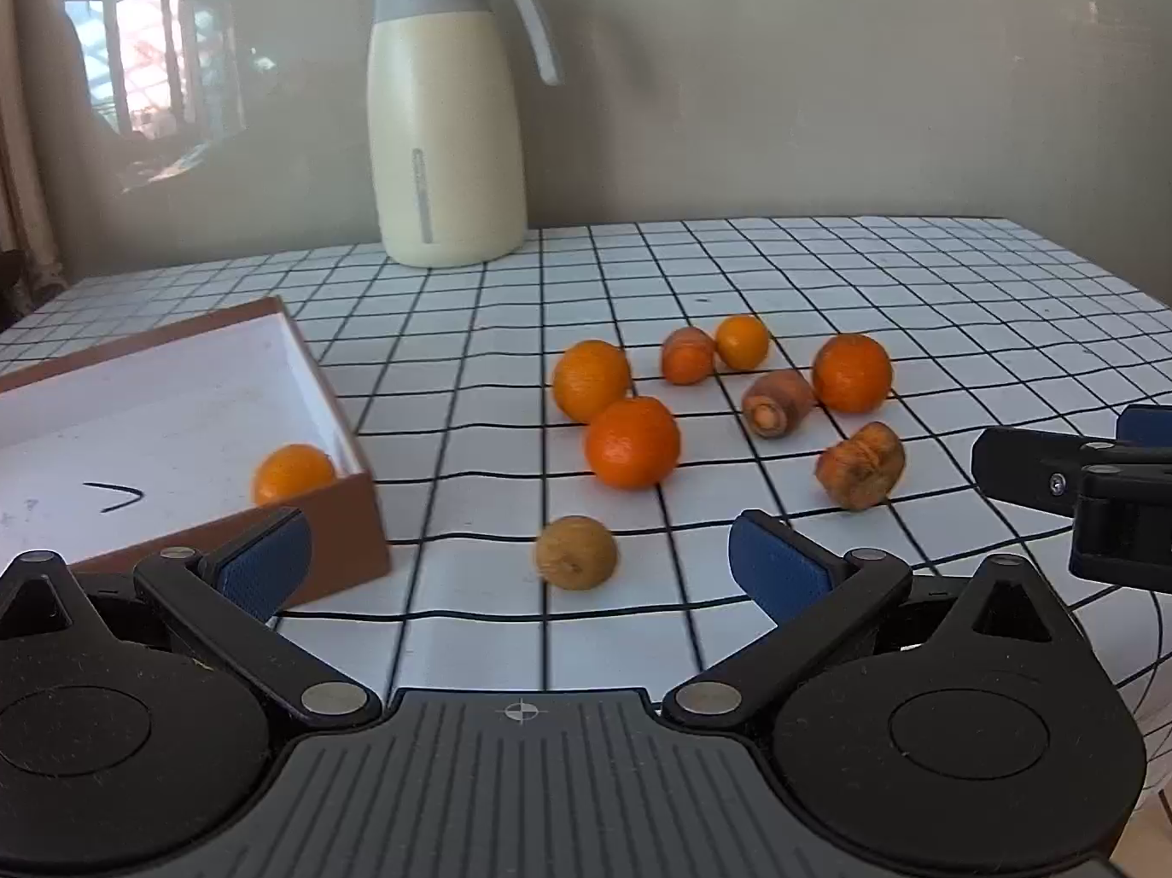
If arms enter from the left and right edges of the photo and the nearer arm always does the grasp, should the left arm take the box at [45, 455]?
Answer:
Yes.
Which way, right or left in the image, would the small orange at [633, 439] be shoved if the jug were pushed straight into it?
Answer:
Right.
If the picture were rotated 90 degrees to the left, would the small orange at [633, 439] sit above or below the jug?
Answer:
Above.
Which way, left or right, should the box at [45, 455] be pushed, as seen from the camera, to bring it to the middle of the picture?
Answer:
Right.
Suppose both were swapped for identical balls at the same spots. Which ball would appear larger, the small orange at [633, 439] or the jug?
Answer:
The small orange.
